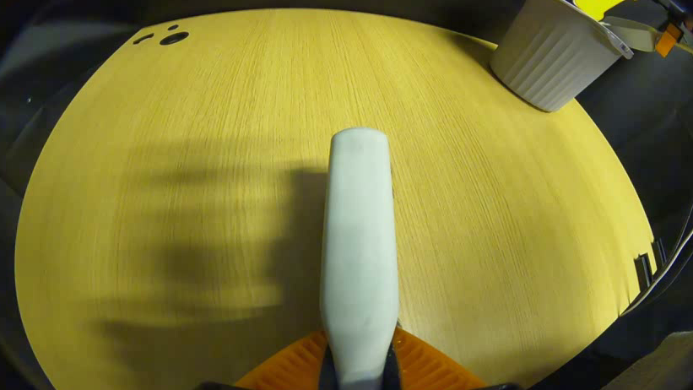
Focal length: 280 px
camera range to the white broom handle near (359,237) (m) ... 0.115
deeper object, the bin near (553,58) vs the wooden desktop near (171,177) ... bin
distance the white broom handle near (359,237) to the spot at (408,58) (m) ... 0.315
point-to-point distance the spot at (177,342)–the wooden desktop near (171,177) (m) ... 0.138
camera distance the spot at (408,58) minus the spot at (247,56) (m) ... 0.051
